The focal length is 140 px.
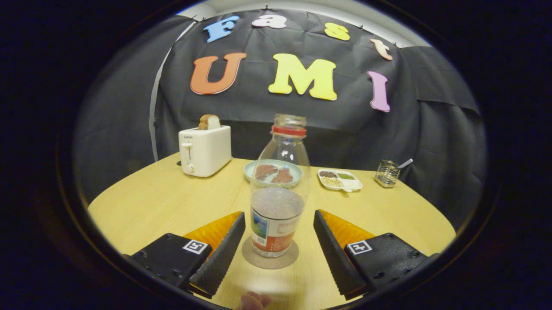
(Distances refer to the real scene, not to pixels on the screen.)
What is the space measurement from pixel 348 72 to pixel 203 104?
790mm

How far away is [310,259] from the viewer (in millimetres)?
169

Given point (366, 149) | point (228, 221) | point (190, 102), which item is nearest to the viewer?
point (228, 221)

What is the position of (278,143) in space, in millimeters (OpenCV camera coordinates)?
(-2, -17, 123)

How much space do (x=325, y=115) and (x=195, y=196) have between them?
0.637 meters

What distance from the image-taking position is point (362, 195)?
371 millimetres

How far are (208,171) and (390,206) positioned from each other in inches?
22.33

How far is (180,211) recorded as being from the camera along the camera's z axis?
0.786 feet

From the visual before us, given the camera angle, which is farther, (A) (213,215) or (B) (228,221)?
(A) (213,215)

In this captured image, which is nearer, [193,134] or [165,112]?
[193,134]

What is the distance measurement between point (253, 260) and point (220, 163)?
380mm

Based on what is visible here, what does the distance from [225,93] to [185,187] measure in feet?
1.677

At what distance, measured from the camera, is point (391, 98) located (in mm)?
590

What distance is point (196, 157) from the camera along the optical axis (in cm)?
36.3

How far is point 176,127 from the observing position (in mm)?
608

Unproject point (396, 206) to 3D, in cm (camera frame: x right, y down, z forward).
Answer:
(35.5, 16.2, 30.0)

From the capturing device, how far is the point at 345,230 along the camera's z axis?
3.85 inches

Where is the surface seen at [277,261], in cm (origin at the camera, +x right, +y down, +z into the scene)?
(-0.3, 17.9, 16.3)

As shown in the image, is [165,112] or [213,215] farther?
[165,112]

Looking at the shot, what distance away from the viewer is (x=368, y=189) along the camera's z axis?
0.405m

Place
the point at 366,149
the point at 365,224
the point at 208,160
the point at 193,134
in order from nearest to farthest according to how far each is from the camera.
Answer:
1. the point at 365,224
2. the point at 193,134
3. the point at 208,160
4. the point at 366,149

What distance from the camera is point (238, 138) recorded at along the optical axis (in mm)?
626

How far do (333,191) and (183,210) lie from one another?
0.402 metres
